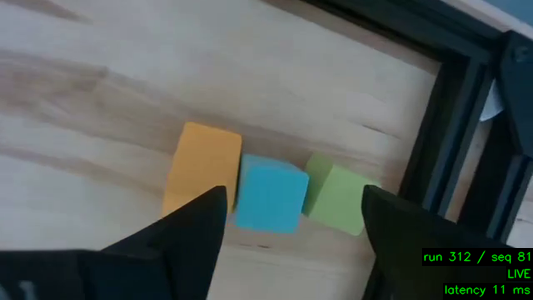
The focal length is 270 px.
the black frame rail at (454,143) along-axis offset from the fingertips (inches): 1.9
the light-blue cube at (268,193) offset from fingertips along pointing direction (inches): 0.3
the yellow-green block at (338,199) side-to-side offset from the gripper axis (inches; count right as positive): 0.8
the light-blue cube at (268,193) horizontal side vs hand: left
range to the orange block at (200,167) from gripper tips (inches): 1.8
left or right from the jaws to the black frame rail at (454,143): right
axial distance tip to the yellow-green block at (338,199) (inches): 0.6
